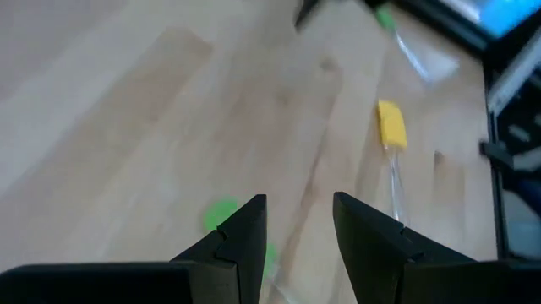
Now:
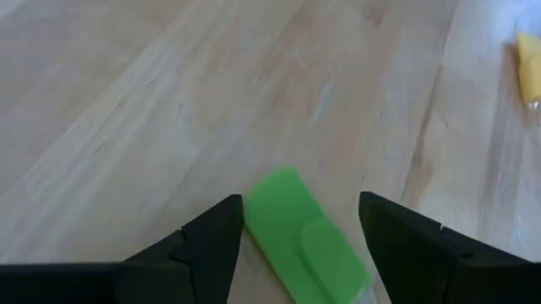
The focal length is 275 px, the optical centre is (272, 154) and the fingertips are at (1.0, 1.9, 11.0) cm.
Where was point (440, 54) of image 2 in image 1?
[327, 119]
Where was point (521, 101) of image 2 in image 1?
[381, 144]
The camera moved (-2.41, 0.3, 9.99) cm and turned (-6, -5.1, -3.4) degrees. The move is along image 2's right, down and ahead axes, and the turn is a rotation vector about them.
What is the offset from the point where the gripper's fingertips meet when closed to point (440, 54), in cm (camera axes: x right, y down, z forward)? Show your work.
Same point in image 1: (327, 119)
Lens distortion: small
Without the rotation = (327, 119) rotated by (6, 5.1, 3.4) degrees = (357, 92)
Shift in x = 357 - 440 = -83 px
Pixels from centre = 357 - 272 = 85 px
Depth = (focal length * move right - pixels from centre * move ahead) / shift = (275 * (-2.41) - 85 * 9.99) / (-83) = (-662.75 - 849.15) / (-83) = -1511.9 / (-83) = 18.2 cm
Right of the camera: about 11.3 cm
Down from the camera: about -6.8 cm
Offset = (right, down, depth) - fingertips = (11.3, -6.8, 18.2) - (1.0, 1.9, 11.0) = (10.3, -8.7, 7.2) cm
Would the fingertips close on that exact spot? no
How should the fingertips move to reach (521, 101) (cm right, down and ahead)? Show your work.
Same point in image 1: (381, 144)
Lens distortion: small
Without the rotation = (381, 144) rotated by (6, 5.1, 3.4) degrees = (413, 122)
Shift in x = 413 - 521 = -108 px
Pixels from centre = 413 - 272 = 141 px
Depth = (focal length * move right - pixels from centre * move ahead) / shift = (275 * (-2.41) - 141 * 9.99) / (-108) = (-662.75 - 1408.59) / (-108) = -2071.34 / (-108) = 19.2 cm
Right of the camera: about 17.7 cm
Down from the camera: about -3.8 cm
Offset = (right, down, depth) - fingertips = (17.7, -3.8, 19.2) - (1.0, 1.9, 11.0) = (16.7, -5.7, 8.2) cm
Would the fingertips close on that exact spot? no
